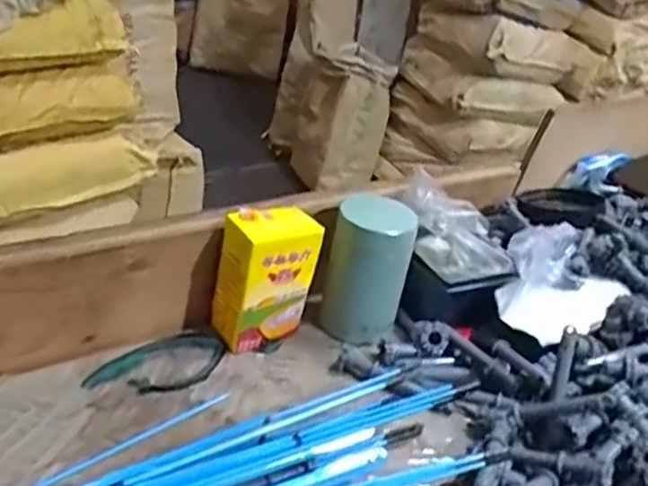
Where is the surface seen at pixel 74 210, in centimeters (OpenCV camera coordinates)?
(-51.8, -6.8, 143.3)

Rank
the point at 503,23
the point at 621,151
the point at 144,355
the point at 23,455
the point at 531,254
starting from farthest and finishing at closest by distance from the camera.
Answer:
the point at 503,23 → the point at 621,151 → the point at 531,254 → the point at 144,355 → the point at 23,455

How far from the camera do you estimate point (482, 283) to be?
0.57 meters

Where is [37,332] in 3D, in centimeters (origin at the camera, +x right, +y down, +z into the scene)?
(-20.0, 6.2, 48.1)

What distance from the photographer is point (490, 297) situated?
57.1 centimetres

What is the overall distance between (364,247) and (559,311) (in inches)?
6.69

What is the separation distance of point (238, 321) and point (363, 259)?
10.9cm

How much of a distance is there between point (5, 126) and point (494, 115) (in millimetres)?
1360

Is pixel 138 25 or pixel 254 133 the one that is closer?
pixel 138 25

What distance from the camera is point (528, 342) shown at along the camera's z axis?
53.6cm

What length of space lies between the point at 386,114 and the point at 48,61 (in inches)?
46.40

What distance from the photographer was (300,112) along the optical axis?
232.1 centimetres

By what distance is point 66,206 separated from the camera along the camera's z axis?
141.2 centimetres

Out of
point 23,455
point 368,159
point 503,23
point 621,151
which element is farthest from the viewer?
point 368,159

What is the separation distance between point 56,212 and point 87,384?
1.01m

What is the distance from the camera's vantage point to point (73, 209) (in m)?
1.43

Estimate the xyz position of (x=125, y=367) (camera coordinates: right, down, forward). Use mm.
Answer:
(-145, 90, 501)

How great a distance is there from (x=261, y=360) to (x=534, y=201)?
1.151 ft

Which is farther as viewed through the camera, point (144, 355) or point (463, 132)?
point (463, 132)

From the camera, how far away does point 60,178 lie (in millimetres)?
1418

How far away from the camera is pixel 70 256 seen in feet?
1.52

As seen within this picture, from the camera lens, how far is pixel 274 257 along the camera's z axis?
504mm
